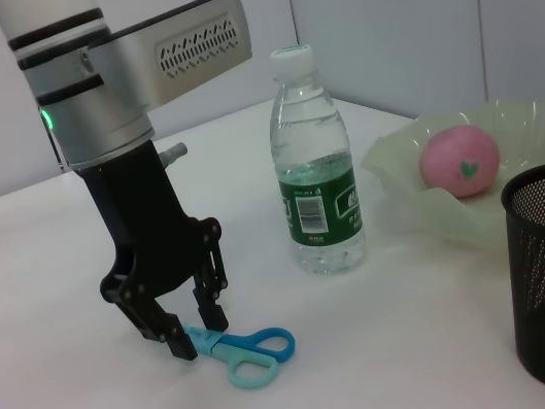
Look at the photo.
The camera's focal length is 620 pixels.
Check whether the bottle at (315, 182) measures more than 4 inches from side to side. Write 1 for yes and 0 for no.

0

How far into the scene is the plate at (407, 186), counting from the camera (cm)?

54.3 centimetres

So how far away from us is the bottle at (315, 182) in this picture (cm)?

46.2 centimetres

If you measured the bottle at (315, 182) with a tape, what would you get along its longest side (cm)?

17.9 centimetres

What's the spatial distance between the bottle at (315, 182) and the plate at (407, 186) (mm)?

118 millimetres

